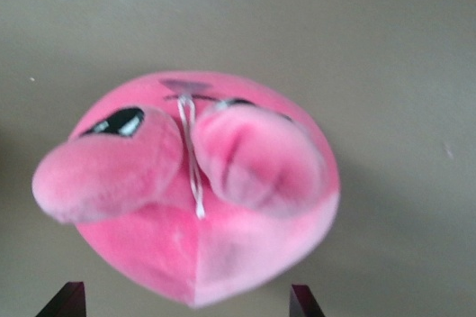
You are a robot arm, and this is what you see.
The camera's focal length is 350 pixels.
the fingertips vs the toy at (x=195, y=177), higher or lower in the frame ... lower
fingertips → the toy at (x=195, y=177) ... 0.06 metres
